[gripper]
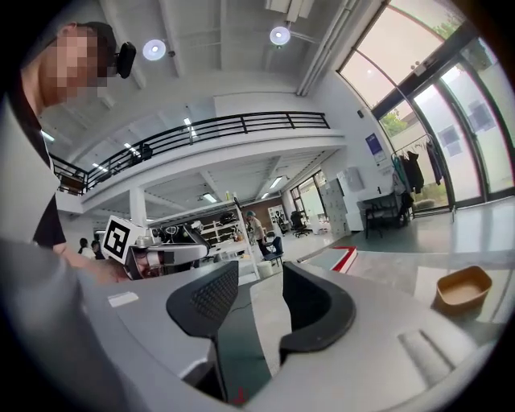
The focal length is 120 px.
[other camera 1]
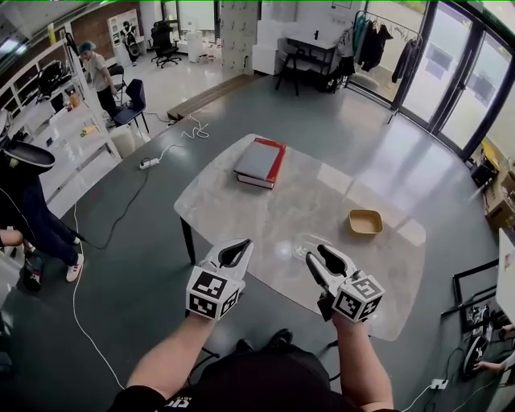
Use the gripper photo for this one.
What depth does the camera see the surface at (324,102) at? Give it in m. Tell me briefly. The surface at (324,102) sits 2.92 metres from the camera.
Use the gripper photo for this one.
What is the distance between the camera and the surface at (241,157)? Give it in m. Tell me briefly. The depth at the surface at (241,157) is 2.34 metres.
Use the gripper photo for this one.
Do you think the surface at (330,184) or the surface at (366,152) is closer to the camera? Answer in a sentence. In the comparison between the surface at (330,184) and the surface at (366,152), the closer to the camera is the surface at (366,152).
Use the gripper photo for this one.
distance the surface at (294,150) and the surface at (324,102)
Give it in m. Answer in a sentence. Between the surface at (294,150) and the surface at (324,102), the distance is 2.36 metres.
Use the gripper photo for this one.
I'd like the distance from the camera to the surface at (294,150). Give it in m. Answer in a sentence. The distance from the camera to the surface at (294,150) is 2.63 metres.
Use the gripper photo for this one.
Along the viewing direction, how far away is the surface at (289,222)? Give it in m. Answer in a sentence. The photo places the surface at (289,222) at a depth of 5.64 metres.
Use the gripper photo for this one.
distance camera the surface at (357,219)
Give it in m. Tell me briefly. The surface at (357,219) sits 2.64 metres from the camera.
